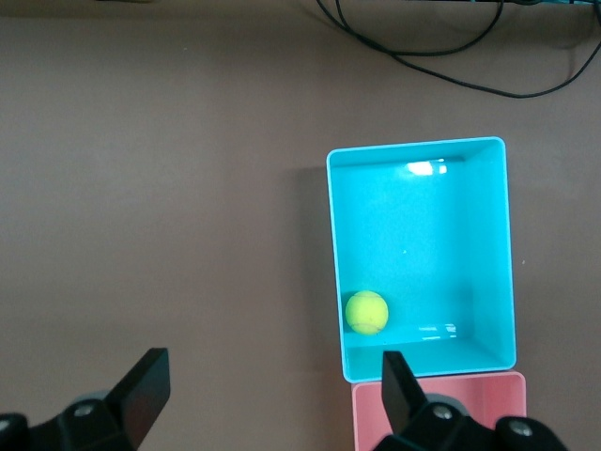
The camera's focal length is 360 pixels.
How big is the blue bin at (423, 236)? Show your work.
Real size ~ 31.9 cm
Edge pixels: (414, 142), (433, 375)
Size in the image = sqrt((433 - 414)**2 + (375 - 142)**2) = 234 px
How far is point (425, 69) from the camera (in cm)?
57.5
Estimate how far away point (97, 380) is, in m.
0.597
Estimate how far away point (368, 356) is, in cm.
56.1
